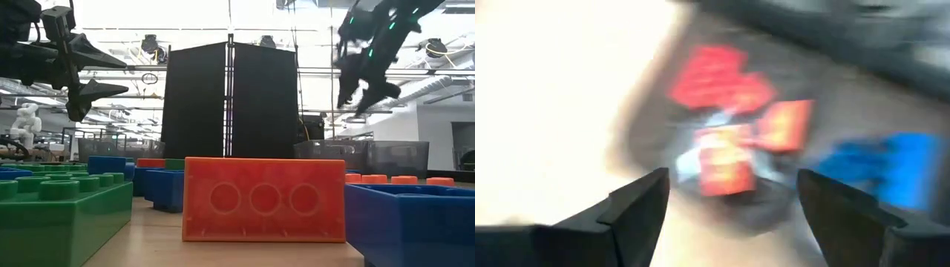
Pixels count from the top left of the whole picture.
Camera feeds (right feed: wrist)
Measured along the approach axis, the fingertips are short of the orange brick near (725, 167) by 11.5 cm.
